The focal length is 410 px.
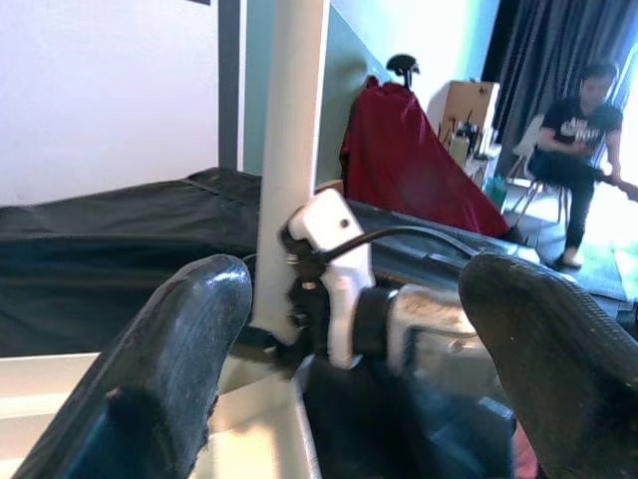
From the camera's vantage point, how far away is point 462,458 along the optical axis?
0.27m

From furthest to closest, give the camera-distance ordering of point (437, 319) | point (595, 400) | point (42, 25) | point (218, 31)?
point (218, 31) > point (42, 25) > point (437, 319) > point (595, 400)

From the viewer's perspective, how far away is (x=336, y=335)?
265 millimetres

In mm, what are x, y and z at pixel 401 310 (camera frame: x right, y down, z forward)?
(50, 45, 259)

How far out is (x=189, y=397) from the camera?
68mm

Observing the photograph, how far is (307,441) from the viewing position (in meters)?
0.25

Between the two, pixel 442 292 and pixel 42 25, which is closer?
pixel 442 292

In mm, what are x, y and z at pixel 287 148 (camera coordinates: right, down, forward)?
(-23, -60, 268)

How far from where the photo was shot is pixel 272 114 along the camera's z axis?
0.27 meters

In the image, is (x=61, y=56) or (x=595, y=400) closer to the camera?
(x=595, y=400)

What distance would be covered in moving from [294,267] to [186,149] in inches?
26.89

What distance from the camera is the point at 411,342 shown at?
25.9 centimetres

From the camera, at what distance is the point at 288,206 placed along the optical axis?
10.74 inches

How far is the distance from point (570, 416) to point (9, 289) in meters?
0.51

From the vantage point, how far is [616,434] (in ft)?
0.19

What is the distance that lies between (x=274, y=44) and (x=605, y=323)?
0.823ft

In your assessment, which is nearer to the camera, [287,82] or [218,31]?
[287,82]

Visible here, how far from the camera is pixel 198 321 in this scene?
0.232 feet

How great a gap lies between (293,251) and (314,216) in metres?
0.03

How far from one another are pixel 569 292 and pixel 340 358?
212 mm

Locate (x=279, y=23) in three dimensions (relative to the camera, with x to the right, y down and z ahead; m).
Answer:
(-0.027, -0.136, 0.253)

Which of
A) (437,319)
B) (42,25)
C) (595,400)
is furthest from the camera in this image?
(42,25)
